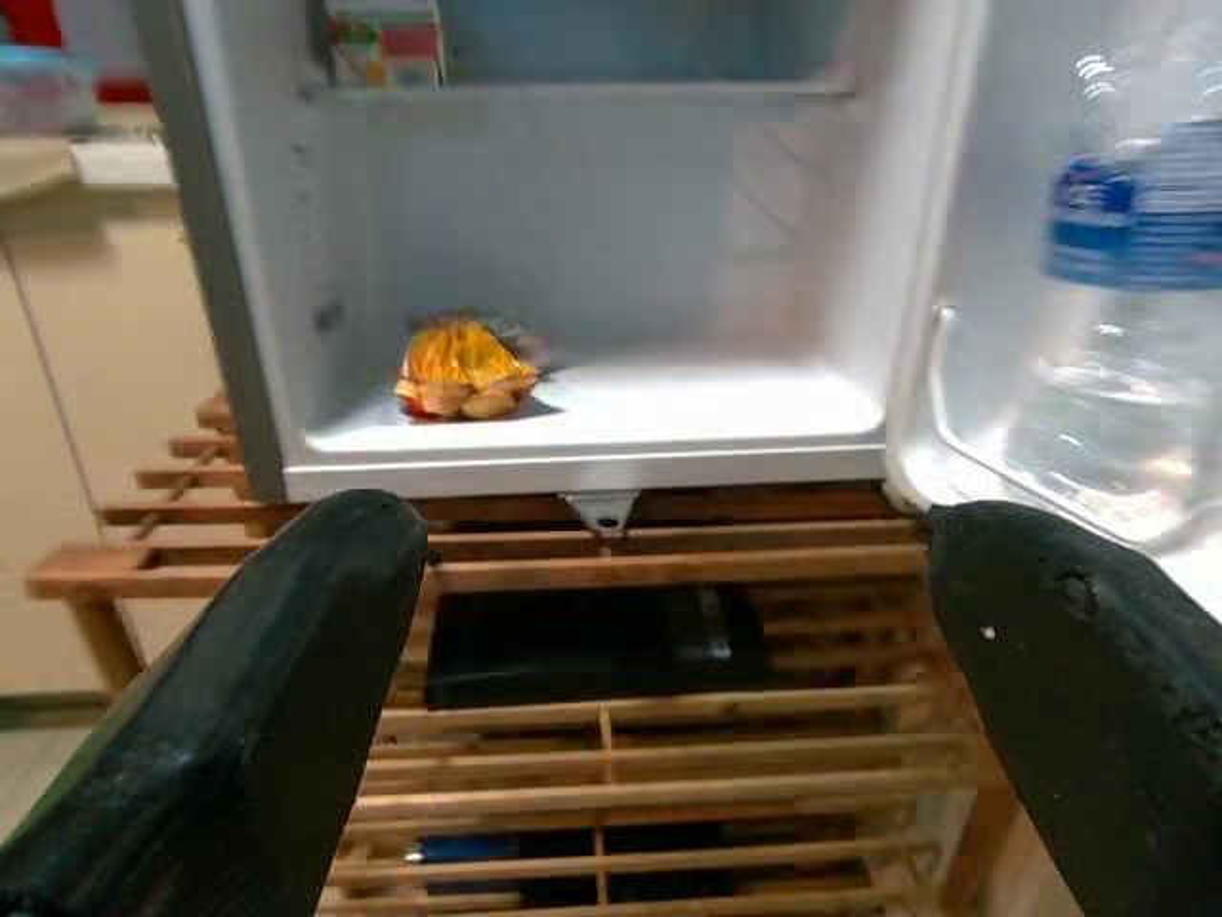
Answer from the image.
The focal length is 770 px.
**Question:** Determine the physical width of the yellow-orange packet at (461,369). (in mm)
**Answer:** 82 mm

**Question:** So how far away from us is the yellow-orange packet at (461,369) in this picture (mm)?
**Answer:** 458 mm

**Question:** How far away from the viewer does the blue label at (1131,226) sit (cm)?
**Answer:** 25.3 cm

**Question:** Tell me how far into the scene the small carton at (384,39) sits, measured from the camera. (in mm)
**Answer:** 458 mm

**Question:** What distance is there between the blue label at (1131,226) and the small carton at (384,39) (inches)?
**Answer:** 16.0 in

